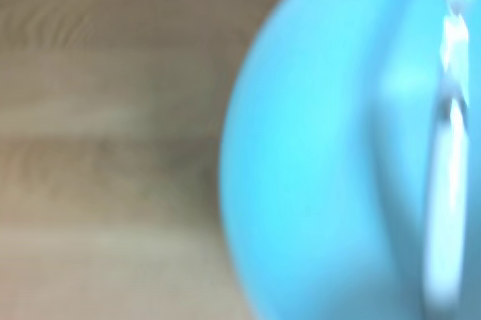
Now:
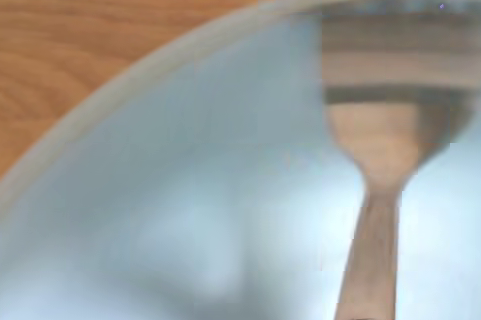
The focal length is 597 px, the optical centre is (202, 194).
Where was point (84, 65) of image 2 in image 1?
[251, 17]
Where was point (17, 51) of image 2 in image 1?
[212, 9]
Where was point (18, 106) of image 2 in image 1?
[211, 38]
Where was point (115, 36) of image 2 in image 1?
[270, 2]
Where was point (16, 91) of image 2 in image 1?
[210, 30]
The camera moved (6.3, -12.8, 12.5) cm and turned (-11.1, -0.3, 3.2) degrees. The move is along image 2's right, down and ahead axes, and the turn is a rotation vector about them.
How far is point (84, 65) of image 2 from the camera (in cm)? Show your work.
In image 1: (251, 17)
Lens distortion: small
Corrected for the turn = (251, 17) rotated by (11.1, 0.3, -3.2) degrees = (244, -121)
Parallax in y = -121 - 65 = -186 px
Pixels from centre = -121 - 194 = -315 px
Depth = (focal length · move down - pixels from centre · move ahead) / parallax = (597 · (-12.8) - (-315) · 12.5) / (-186) = (-7641.6 - (-3937.5)) / (-186) = -3704.1 / (-186) = 19.9 cm
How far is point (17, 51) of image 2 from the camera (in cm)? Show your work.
In image 1: (212, 9)
Lens distortion: small
Corrected for the turn = (212, 9) rotated by (11.1, 0.3, -3.2) degrees = (201, -128)
Parallax in x = 201 - 17 = 184 px
Pixels from centre = 201 - 202 = -1 px
Depth = (focal length · move right - pixels from centre · move ahead) / parallax = (597 · 6.3 - (-1) · 12.5) / 184 = (3761.1 - (-12.5)) / 184 = 3773.6 / 184 = 20.5 cm
